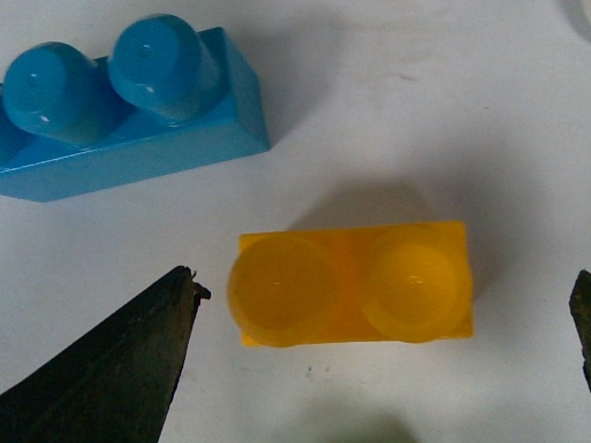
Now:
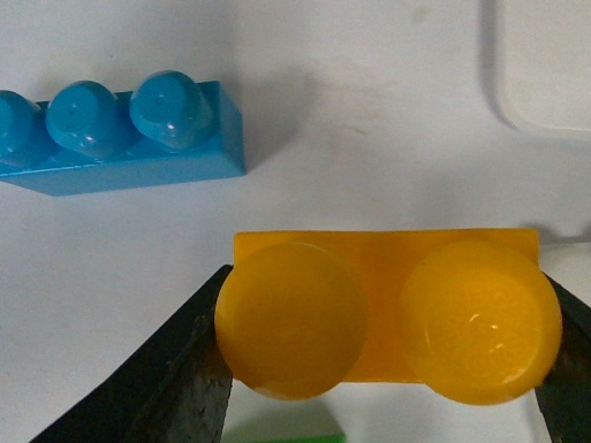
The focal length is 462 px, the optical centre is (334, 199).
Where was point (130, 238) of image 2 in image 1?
[140, 243]
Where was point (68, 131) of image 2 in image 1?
[31, 110]
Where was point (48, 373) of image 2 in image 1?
hidden
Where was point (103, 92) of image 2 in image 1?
[73, 55]
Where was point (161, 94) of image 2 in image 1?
[147, 44]
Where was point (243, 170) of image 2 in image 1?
[267, 144]
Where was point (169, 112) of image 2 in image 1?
[160, 67]
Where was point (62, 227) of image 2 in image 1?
[58, 237]
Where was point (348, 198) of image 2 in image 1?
[403, 163]
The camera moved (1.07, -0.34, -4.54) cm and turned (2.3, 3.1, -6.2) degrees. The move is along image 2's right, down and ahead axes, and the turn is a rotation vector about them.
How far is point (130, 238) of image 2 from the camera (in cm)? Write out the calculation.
Match in image 1: (140, 243)
Lens distortion: small
Without the rotation = (140, 243) rotated by (-2.3, -3.1, 6.2) degrees = (104, 240)
Shift in x = 104 - 130 = -26 px
Pixels from centre = 104 - 334 = -230 px
Depth = (focal length * move right - pixels from centre * move ahead) / shift = (462 * 1.07 - (-230) * (-4.54)) / (-26) = (494.34 - 1044.2) / (-26) = -549.86 / (-26) = 21.1 cm
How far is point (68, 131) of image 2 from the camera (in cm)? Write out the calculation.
Match in image 1: (31, 110)
Lens distortion: small
Without the rotation = (31, 110) rotated by (-2.3, -3.1, 6.2) degrees = (8, 92)
Shift in x = 8 - 68 = -60 px
Pixels from centre = 8 - 334 = -326 px
Depth = (focal length * move right - pixels from centre * move ahead) / shift = (462 * 1.07 - (-326) * (-4.54)) / (-60) = (494.34 - 1480.04) / (-60) = -985.7 / (-60) = 16.4 cm
